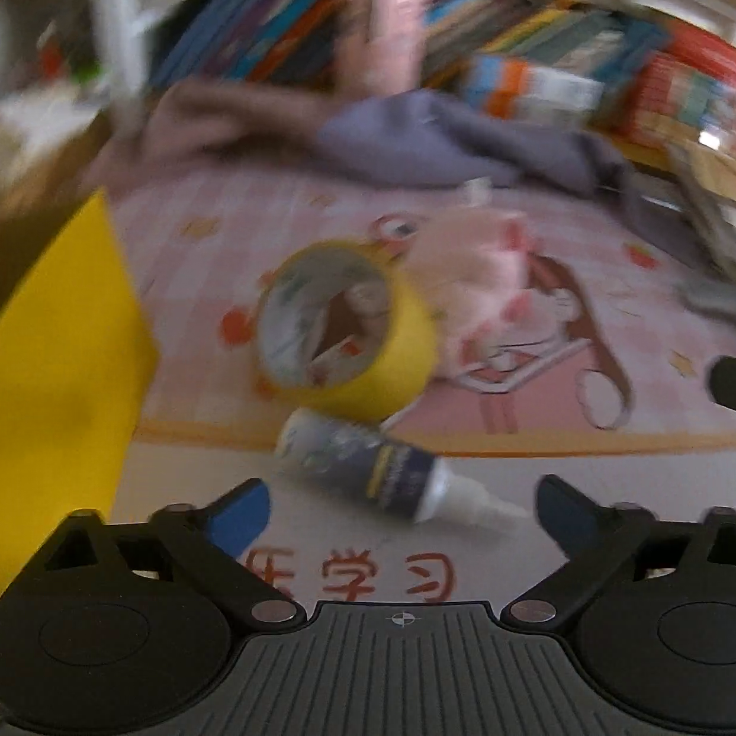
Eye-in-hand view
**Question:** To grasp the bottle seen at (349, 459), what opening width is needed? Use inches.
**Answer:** Around 1.2 in across.

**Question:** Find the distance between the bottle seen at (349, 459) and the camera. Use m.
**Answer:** I'd estimate 0.187 m.

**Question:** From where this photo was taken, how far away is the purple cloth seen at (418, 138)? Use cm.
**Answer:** The camera is 35.7 cm from the purple cloth seen at (418, 138).

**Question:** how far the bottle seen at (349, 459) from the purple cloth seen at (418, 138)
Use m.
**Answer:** roughly 0.303 m

